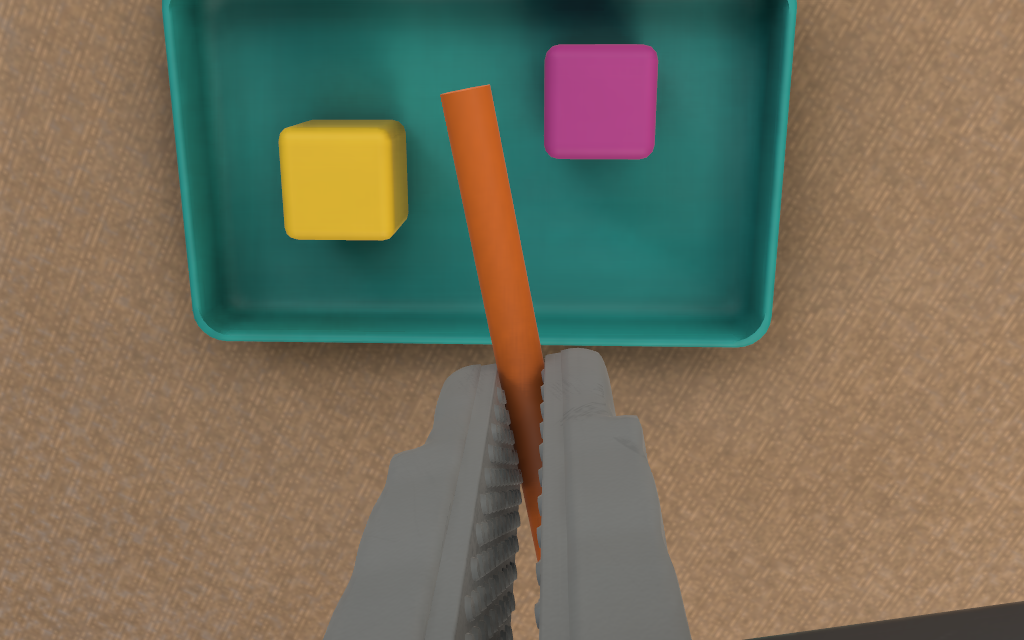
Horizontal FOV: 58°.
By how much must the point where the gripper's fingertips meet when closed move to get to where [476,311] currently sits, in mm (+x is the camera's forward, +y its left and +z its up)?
(126, 16, 21)

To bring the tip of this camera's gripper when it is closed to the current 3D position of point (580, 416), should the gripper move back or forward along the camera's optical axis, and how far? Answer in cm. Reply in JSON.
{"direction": "back", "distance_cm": 3.9}

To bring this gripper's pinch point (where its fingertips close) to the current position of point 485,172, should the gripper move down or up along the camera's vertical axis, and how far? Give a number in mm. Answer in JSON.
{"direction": "up", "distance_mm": 44}

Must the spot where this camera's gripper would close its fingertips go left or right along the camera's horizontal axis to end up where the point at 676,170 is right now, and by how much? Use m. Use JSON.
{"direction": "right", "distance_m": 0.048}

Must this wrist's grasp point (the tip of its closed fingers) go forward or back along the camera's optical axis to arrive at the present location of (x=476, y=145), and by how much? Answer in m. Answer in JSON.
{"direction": "back", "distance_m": 0.024}

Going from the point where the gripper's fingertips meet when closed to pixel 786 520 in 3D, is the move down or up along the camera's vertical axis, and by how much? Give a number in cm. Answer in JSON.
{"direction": "down", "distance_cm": 5.3}

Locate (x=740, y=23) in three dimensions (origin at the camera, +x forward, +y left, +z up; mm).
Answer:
(283, -69, 90)

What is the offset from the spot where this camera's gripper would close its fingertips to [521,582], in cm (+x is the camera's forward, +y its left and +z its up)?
(15.9, 0.1, -7.8)

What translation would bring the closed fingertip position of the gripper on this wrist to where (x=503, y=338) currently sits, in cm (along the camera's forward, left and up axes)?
(-1.3, 0.6, 1.5)

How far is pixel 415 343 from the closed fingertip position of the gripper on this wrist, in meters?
0.11

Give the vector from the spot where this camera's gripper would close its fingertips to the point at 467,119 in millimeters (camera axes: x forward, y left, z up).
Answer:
(-25, 12, 53)

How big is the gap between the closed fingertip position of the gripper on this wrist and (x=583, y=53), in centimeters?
10.7

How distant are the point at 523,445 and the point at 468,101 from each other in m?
0.07

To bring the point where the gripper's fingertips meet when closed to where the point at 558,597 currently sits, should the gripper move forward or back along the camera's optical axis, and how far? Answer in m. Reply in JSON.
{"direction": "back", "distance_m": 0.083}

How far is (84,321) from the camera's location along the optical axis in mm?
322

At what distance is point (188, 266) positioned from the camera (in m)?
0.29

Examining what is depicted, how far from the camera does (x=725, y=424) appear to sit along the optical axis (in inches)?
12.72

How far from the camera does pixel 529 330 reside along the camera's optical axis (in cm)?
17.2
